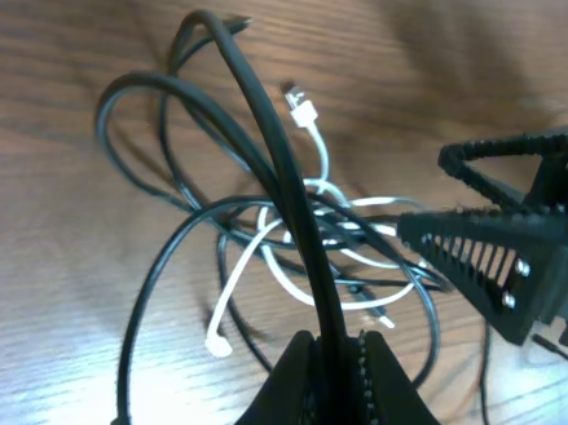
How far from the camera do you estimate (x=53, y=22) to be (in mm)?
244

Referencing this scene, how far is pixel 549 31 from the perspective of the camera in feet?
1.403

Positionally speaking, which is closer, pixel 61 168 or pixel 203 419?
pixel 61 168

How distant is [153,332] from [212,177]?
0.099 m

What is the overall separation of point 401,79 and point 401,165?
2.89 inches

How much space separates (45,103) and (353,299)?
0.228 meters

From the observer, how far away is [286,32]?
11.78 inches

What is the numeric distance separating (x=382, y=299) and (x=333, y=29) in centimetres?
21.1

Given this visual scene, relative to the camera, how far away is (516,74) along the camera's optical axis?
40.2 centimetres

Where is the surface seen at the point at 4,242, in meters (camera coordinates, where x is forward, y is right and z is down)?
(0.233, -0.141, 0.015)

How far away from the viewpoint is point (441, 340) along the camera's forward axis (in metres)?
0.345

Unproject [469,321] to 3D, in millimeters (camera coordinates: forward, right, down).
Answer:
(360, 166, 98)

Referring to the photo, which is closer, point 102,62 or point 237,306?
point 102,62

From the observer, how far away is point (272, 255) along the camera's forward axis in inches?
11.15

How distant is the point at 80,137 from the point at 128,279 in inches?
3.30

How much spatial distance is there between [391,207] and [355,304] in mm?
82

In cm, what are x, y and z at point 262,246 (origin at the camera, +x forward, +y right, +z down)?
(28.0, -1.3, 2.2)

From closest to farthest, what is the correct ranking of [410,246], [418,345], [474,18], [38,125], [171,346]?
[410,246], [38,125], [171,346], [418,345], [474,18]

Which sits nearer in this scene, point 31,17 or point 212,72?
point 31,17

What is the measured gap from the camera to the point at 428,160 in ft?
1.145

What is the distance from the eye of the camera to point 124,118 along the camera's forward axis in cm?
25.7

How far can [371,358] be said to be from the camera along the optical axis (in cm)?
7.7

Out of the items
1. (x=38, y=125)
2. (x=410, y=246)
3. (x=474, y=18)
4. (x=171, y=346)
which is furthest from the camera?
(x=474, y=18)
